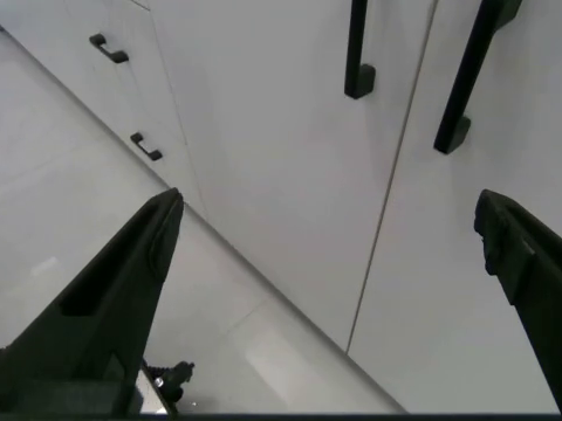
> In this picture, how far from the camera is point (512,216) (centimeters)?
9.9 cm.
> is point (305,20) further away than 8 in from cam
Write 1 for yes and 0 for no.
1
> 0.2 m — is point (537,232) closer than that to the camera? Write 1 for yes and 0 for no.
1
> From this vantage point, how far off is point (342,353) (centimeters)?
69.5 cm.
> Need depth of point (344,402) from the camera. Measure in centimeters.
64.5 cm.
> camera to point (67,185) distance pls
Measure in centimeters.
102.8 cm.
